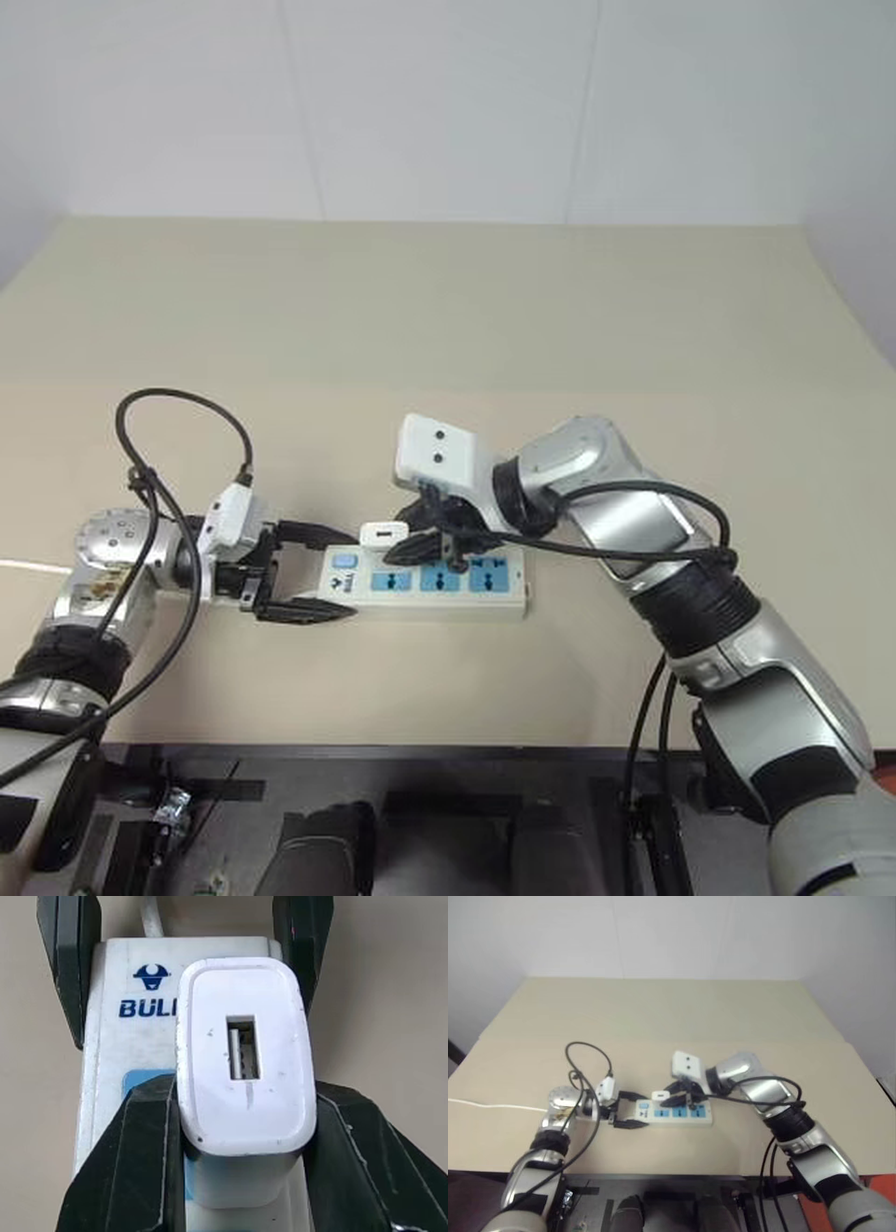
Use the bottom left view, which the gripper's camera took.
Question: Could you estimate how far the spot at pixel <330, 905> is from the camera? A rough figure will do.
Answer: 15cm

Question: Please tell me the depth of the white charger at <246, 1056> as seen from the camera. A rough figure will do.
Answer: 9cm

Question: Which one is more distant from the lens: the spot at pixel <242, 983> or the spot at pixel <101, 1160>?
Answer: The spot at pixel <242, 983>

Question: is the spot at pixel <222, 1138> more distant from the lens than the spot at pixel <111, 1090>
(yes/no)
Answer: No

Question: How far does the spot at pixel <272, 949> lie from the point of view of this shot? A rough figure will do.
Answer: 15cm

